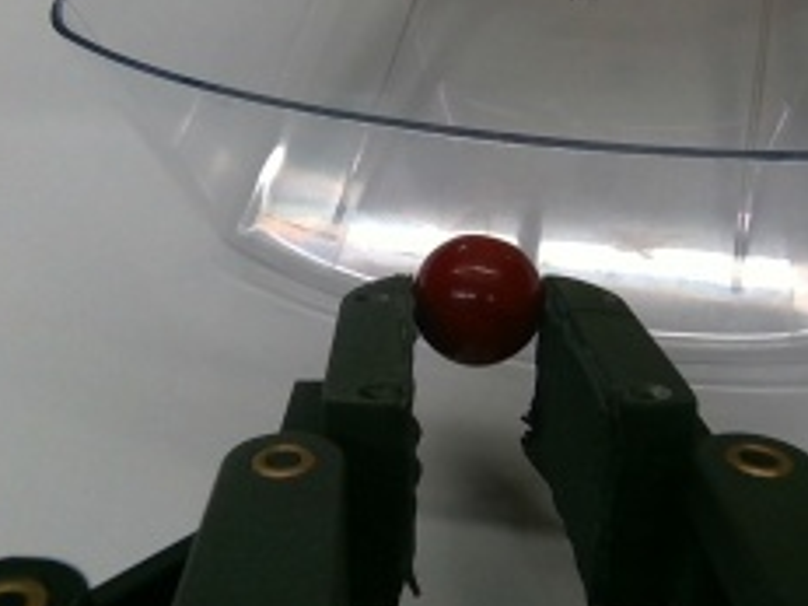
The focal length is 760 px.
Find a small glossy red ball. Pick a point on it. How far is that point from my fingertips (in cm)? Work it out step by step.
Where the fingertips would meet: pixel (475, 338), depth ≈ 11.2 cm
Small glossy red ball: pixel (477, 295), depth ≈ 9.4 cm
Forward = object depth − fingertip depth = 9.4 − 11.2 = -1.8 cm
Right of the fingertips ≈ -0.1 cm
Down from the fingertips ≈ -0.6 cm
Distance = √(forward² + right² + down²) = √((-1.8)² + (-0.1)² + (-0.6)²) = 1.9 cm
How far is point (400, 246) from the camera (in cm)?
15.1
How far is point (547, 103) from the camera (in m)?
0.170
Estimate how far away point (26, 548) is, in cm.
12.3
